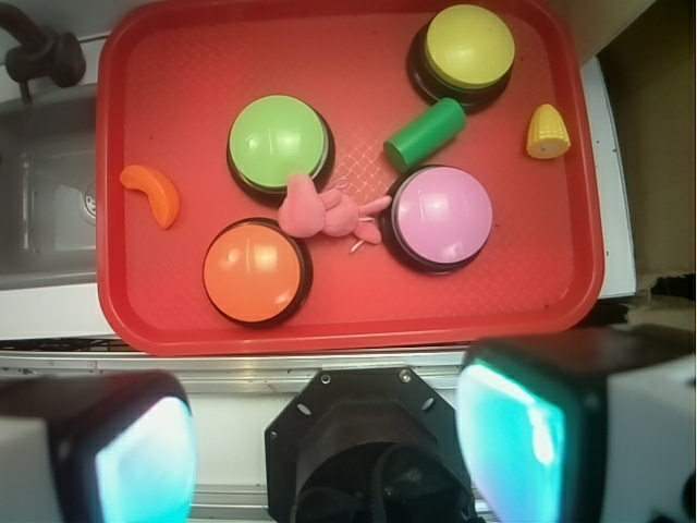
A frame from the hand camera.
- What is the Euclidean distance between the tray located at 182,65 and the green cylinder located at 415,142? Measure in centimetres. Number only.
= 21.3
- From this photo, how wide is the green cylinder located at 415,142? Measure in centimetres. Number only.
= 2.8
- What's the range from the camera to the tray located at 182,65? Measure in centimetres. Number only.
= 30.2
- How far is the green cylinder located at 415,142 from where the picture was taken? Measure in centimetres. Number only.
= 26.6
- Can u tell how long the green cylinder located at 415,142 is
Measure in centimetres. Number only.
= 6.5
